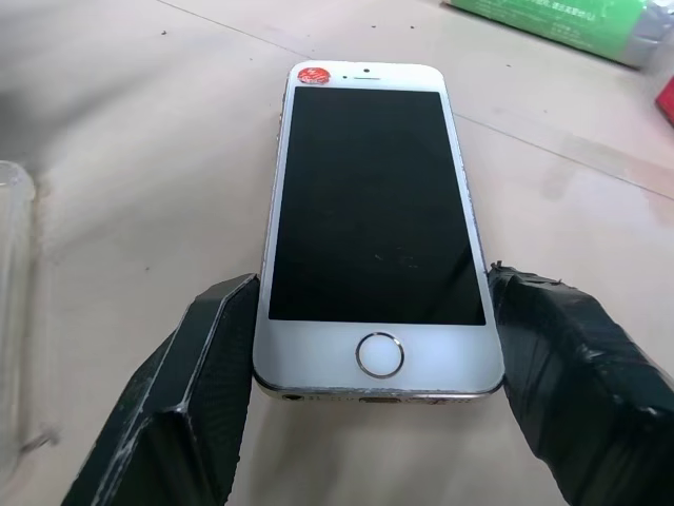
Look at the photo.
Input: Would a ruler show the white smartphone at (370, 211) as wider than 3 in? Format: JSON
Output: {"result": false}
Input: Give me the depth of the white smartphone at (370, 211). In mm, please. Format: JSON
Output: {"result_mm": 114}
